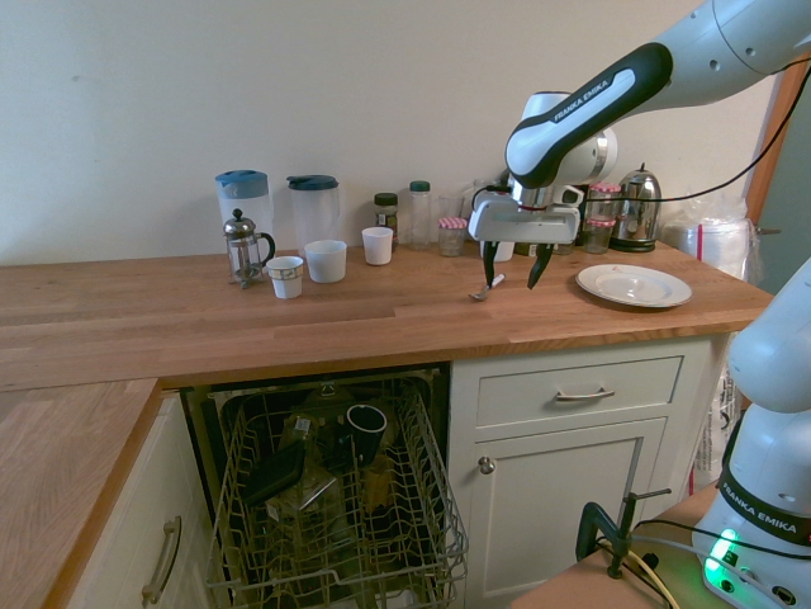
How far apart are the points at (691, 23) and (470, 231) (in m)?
0.433
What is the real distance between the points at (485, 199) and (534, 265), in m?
0.176
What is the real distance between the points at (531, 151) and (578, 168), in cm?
8.1
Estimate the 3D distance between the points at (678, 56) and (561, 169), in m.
0.193
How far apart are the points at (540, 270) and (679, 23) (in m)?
0.465
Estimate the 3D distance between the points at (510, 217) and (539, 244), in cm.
9.3
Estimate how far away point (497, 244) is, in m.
0.923
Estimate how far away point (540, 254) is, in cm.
94.5
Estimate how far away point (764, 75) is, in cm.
55.9
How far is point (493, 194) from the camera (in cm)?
88.5
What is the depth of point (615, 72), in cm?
60.9
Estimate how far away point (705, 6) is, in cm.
55.6
